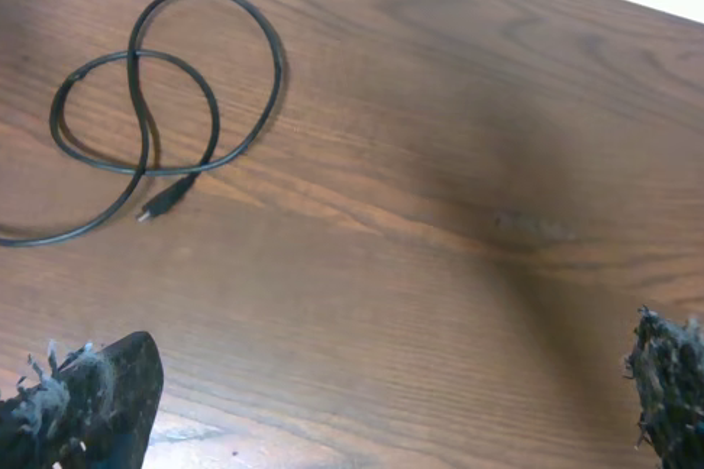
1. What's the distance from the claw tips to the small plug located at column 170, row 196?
The gap is 36 centimetres.
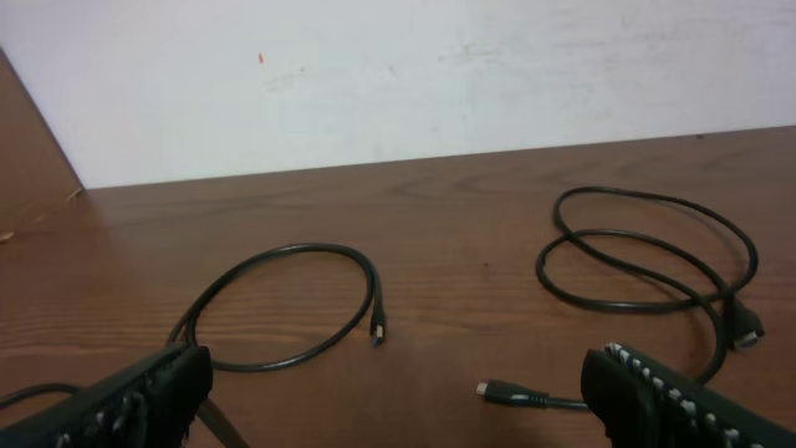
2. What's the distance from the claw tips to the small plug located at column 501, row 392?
The gap is 20 centimetres.
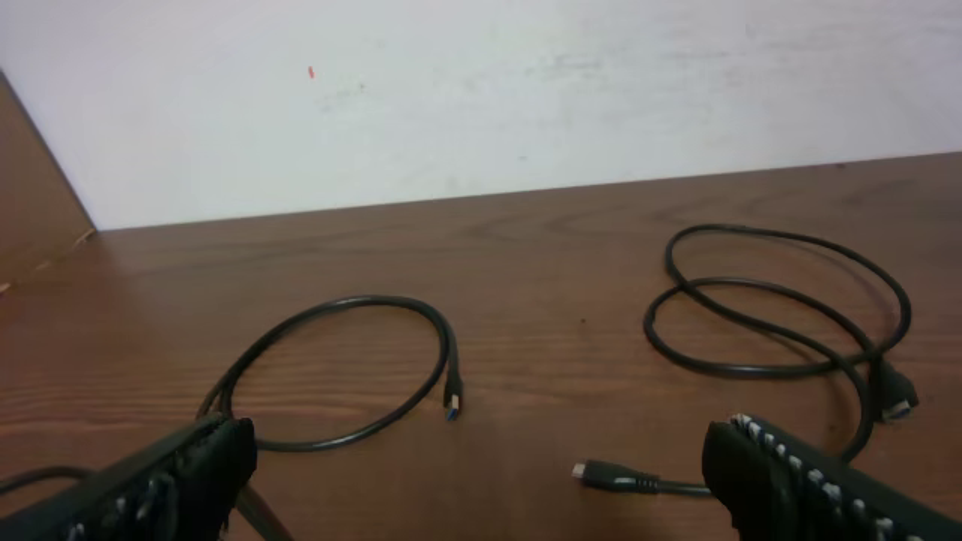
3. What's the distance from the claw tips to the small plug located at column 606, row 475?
The gap is 20 centimetres.
